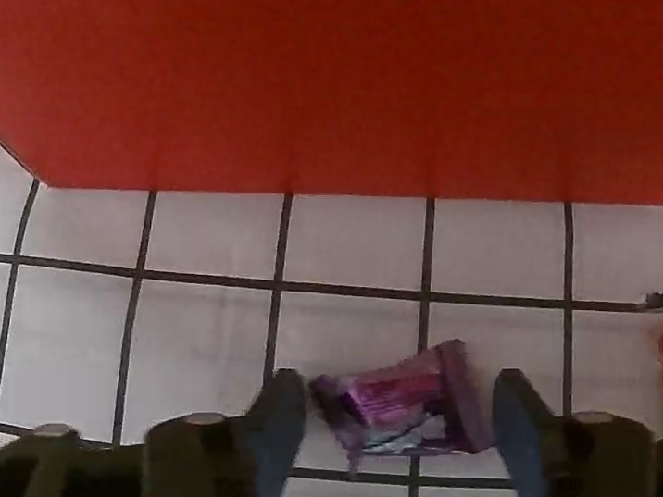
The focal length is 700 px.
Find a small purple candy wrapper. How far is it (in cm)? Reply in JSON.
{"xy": [413, 407], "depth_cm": 16.1}
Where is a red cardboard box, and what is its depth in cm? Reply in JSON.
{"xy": [243, 61], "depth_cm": 11.6}
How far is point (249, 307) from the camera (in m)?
0.176
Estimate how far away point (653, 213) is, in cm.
19.0
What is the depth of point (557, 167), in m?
0.162
